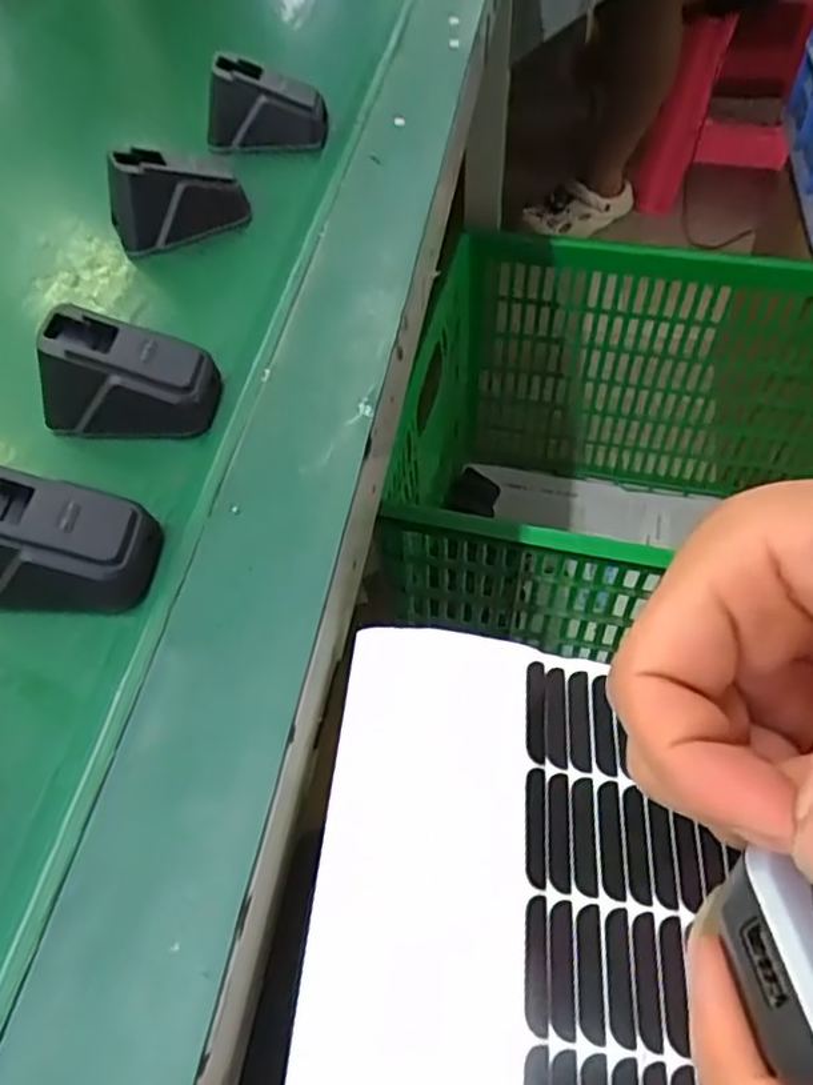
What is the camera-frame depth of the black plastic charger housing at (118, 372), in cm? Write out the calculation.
Opposite edges: (36, 346), (219, 403)
Real span across the line of sight ≈ 7.9 cm
Apparent span = √((219 - 36)² + (403 - 346)²) = 192 px
Focal length ≈ 760 px
Distance = focal length × real span / apparent span = 760 × 7.9 / 192 = 31.3 cm
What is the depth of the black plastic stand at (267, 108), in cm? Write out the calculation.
Opposite edges: (208, 103), (326, 104)
Real span across the line of sight ≈ 6.9 cm
Apparent span = √((326 - 208)² + (104 - 103)²) = 118 px
Distance = focal length × real span / apparent span = 760 × 6.9 / 118 = 44.4 cm
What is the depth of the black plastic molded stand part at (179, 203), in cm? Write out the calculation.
Opposite edges: (109, 204), (250, 205)
Real span across the line of sight ≈ 7.3 cm
Apparent span = √((250 - 109)² + (205 - 204)²) = 141 px
Distance = focal length × real span / apparent span = 760 × 7.3 / 141 = 39.3 cm
